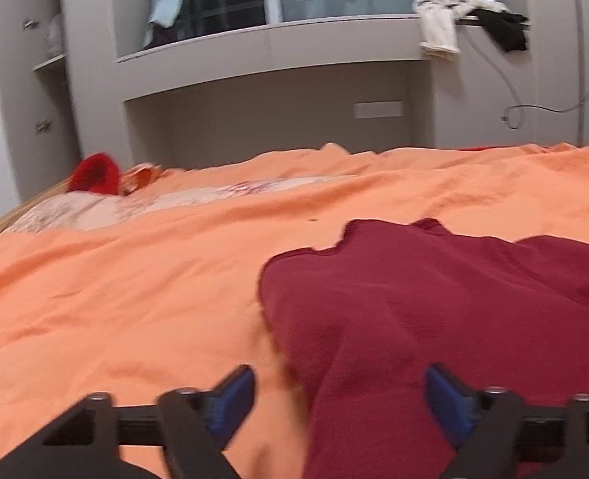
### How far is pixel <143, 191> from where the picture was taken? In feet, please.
About 3.7 feet

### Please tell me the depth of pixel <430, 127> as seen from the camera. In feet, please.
About 5.5 feet

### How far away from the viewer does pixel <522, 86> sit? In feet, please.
About 4.8 feet

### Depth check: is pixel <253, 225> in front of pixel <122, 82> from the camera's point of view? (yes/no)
Yes

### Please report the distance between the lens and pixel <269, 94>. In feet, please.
About 7.0 feet

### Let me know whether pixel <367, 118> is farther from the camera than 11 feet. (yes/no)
No

